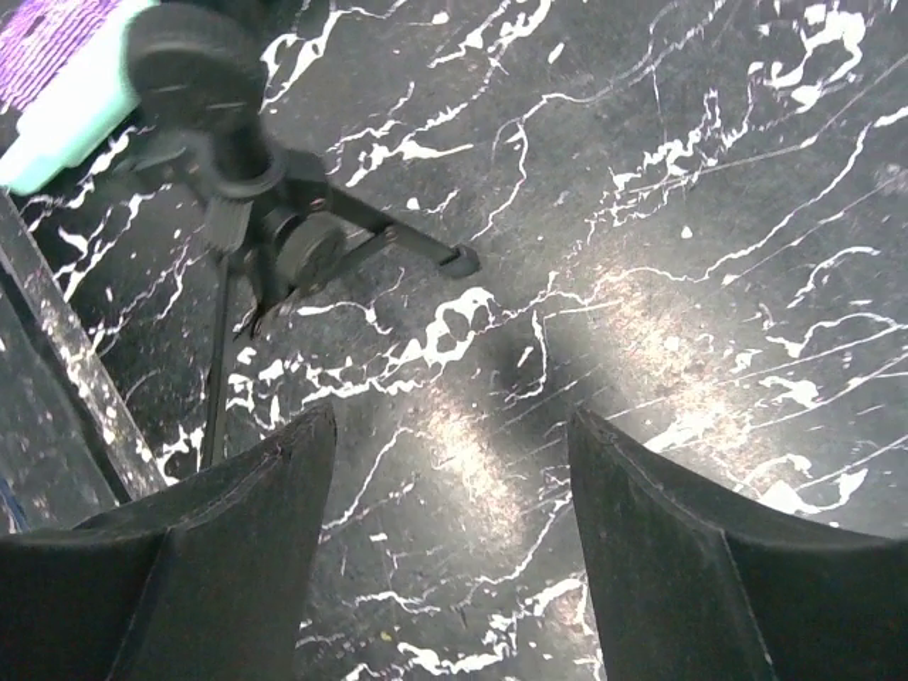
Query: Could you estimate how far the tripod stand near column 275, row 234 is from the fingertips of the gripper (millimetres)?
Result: 79 millimeters in a straight line.
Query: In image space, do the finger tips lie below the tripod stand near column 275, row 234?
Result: Yes.
